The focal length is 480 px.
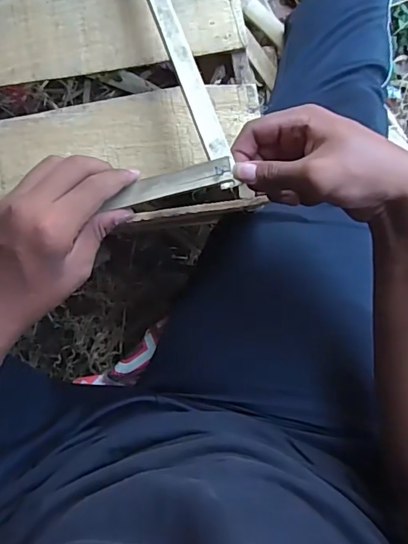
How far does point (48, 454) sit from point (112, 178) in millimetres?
249

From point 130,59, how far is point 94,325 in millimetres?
420

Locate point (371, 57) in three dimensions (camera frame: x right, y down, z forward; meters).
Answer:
(0.210, -0.274, 0.603)

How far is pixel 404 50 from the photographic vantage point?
811 mm

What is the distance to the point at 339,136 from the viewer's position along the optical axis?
0.341 metres

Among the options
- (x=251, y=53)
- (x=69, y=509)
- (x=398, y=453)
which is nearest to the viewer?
(x=69, y=509)

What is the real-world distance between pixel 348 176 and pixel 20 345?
62.0 centimetres

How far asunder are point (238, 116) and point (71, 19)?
184mm

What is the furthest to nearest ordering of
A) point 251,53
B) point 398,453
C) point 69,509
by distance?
1. point 251,53
2. point 398,453
3. point 69,509

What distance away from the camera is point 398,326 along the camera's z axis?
381 millimetres

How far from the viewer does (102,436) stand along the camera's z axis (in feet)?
1.337

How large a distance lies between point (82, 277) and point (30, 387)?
0.708 feet

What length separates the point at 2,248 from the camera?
0.304 m

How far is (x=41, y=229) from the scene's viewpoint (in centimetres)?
29.5

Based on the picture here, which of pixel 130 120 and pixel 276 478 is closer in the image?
pixel 276 478

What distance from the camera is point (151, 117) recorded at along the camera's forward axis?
433 millimetres

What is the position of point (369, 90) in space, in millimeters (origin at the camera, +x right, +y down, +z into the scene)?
(192, -214, 562)

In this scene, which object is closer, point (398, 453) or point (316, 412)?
point (398, 453)

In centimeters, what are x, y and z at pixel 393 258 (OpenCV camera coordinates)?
(13.7, -1.2, 36.8)

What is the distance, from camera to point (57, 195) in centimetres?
31.1

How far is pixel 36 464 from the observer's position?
414mm

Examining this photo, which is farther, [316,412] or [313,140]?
[316,412]

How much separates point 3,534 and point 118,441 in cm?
10.4
